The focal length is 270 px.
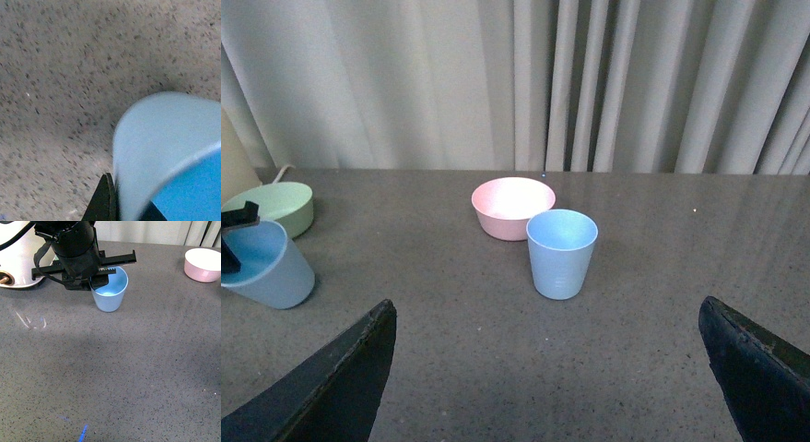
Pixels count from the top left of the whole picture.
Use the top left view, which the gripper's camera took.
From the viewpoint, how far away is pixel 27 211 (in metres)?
0.15

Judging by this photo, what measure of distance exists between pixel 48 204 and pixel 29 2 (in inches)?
4.59

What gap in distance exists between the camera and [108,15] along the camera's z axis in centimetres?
16.6

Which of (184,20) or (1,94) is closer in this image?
(1,94)

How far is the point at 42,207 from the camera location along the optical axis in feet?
0.50

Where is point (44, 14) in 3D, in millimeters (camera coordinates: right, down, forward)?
(-38, -55, 158)

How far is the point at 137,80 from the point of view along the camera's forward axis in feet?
0.55

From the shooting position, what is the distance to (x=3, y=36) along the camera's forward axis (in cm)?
15.3

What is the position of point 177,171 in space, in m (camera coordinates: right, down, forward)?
(0.017, 0.016, 0.070)

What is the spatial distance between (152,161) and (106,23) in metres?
0.11

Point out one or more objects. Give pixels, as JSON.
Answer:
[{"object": "cup wall", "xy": [165, 136]}]

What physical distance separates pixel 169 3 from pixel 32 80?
9.7 cm

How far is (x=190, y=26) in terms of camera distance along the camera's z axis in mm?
177

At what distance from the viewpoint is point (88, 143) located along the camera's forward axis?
6.25 inches

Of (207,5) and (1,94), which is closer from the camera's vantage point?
(1,94)

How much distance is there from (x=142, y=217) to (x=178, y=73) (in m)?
0.12

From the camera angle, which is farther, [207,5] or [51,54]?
[207,5]

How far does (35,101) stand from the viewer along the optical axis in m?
0.15
